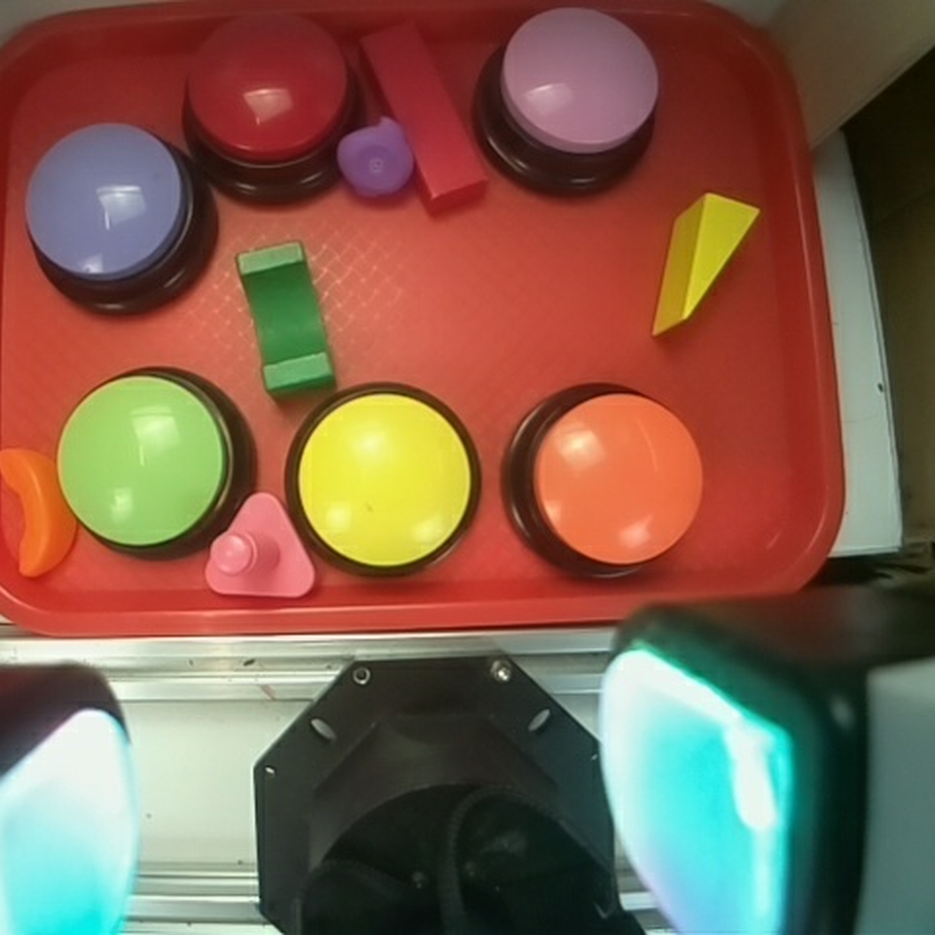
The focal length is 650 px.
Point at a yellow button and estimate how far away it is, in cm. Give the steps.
Location: (382, 478)
Edge pixels: (308, 537), (457, 421)
Apparent size = √((457 − 308)² + (537 − 421)²) = 189 px
Physical size ≈ 8.2 cm
Depth = focal length × physical size / apparent size = 650 × 8.2 / 189 = 28.2 cm
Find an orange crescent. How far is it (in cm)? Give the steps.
Location: (36, 511)
Edge pixels: (28, 451), (52, 570)
Apparent size = √((52 − 28)² + (570 − 451)²) = 121 px
Physical size ≈ 5.7 cm
Depth = focal length × physical size / apparent size = 650 × 5.7 / 121 = 30.6 cm
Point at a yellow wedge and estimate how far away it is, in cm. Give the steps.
Location: (700, 260)
Edge pixels: (656, 308), (730, 198)
Apparent size = √((730 − 656)² + (308 − 198)²) = 133 px
Physical size ≈ 5.7 cm
Depth = focal length × physical size / apparent size = 650 × 5.7 / 133 = 27.9 cm
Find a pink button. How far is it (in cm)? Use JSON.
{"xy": [573, 76], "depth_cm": 28.5}
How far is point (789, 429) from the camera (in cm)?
30.4
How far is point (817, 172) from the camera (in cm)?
31.4
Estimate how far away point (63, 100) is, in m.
0.312
